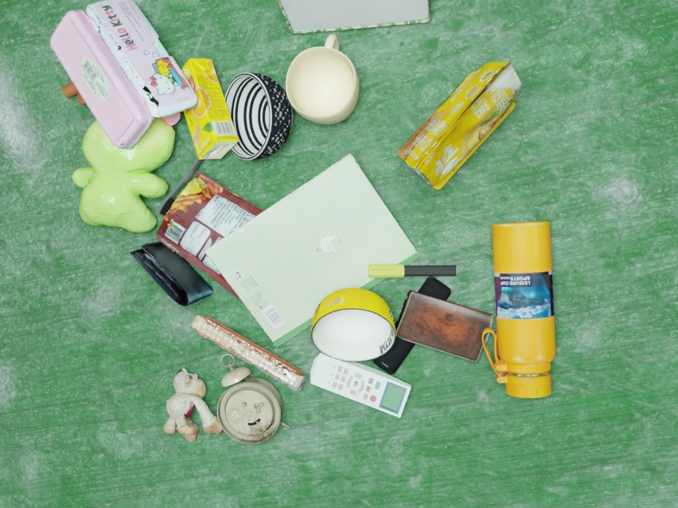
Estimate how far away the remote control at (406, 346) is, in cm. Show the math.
Edge pixels: (441, 282), (380, 368)
Real size across the line of sight: about 15.2 cm
Size in the image = sqrt((441 - 380)^2 + (368 - 282)^2) = 105 px
Focal length: about 730 px
Distance from the camera = focal length * real size / size in the image = 730 * 15.2 / 105 = 105.7 cm
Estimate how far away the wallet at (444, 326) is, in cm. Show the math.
Edge pixels: (399, 318), (482, 345)
Real size across the line of sight: about 12.1 cm
Size in the image = sqrt((482 - 399)^2 + (345 - 318)^2) = 87 px
Distance from the camera = focal length * real size / size in the image = 730 * 12.1 / 87 = 101.5 cm
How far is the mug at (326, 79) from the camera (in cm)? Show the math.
Edge pixels: (301, 51), (344, 120)
Real size across the line of sight: about 11.2 cm
Size in the image = sqrt((344 - 301)^2 + (120 - 51)^2) = 81 px
Distance from the camera = focal length * real size / size in the image = 730 * 11.2 / 81 = 100.9 cm
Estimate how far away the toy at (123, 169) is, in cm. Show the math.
Edge pixels: (154, 120), (153, 228)
Real size across the line of sight: about 15.9 cm
Size in the image = sqrt((154 - 153)^2 + (228 - 120)^2) = 108 px
Distance from the camera = focal length * real size / size in the image = 730 * 15.9 / 108 = 107.5 cm
